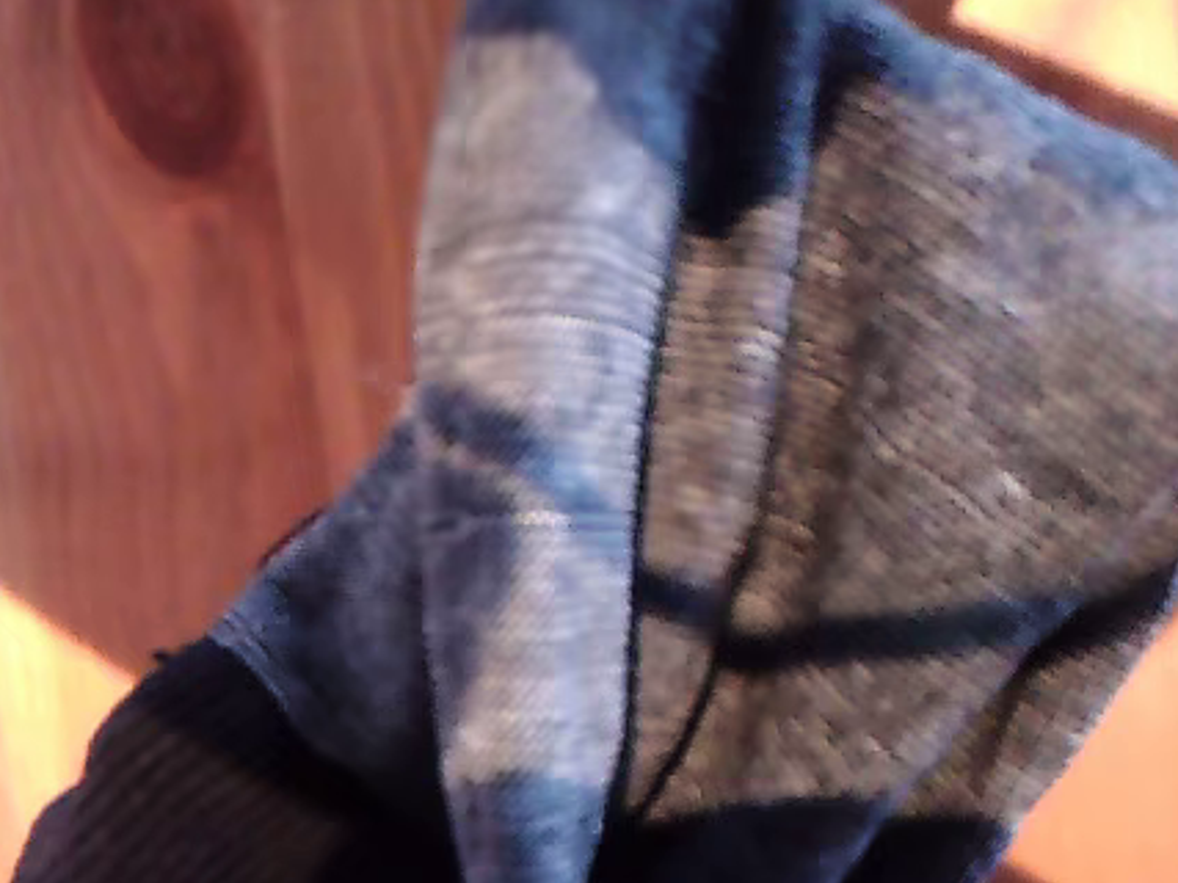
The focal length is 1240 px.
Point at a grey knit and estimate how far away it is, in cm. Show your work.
Pixel: (848, 395)
Edges: (418, 354), (1082, 731)
Apparent size = √((1082 - 418)² + (731 - 354)²) = 764 px
True size ≈ 6.8 cm
Distance from the camera = focal length × true size / apparent size = 1240 × 6.8 / 764 = 11.0 cm
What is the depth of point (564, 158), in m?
0.100
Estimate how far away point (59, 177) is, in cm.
15.2
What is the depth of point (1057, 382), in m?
0.103
